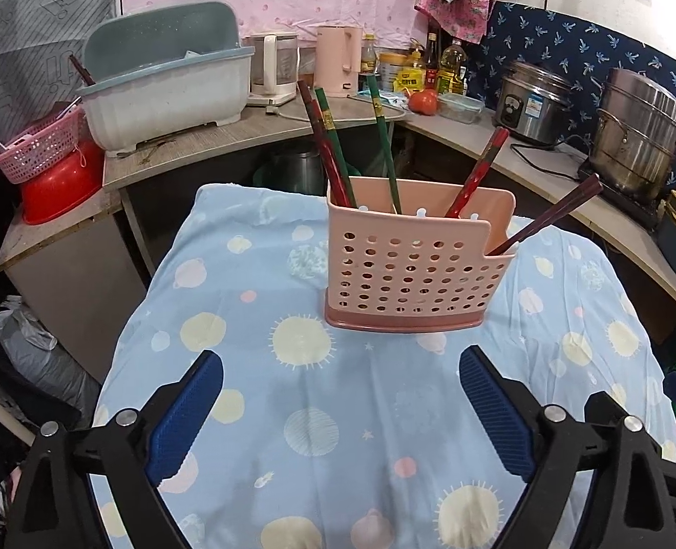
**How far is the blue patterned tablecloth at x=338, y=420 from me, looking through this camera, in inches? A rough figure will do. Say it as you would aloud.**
ten inches

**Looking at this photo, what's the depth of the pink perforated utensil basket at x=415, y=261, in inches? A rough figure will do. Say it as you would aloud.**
eleven inches

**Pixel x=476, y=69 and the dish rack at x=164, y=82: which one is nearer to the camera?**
the dish rack at x=164, y=82

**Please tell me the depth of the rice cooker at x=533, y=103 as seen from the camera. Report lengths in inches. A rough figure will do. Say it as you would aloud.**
twenty-nine inches

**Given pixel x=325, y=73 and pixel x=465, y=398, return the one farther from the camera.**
pixel x=325, y=73

